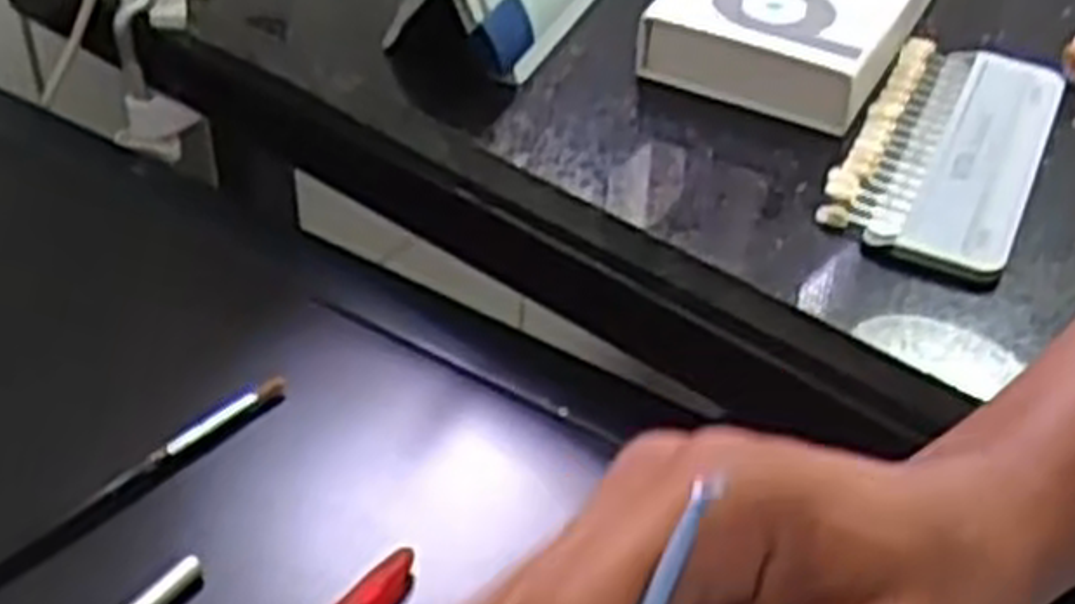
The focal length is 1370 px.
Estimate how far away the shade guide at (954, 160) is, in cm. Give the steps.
Endpoints: (981, 50), (909, 262)
Physical span ≈ 8.6 cm
Apparent span = √((981 - 909)² + (262 - 50)²) = 224 px
Depth = focal length × physical span / apparent span = 1370 × 8.6 / 224 = 52.6 cm
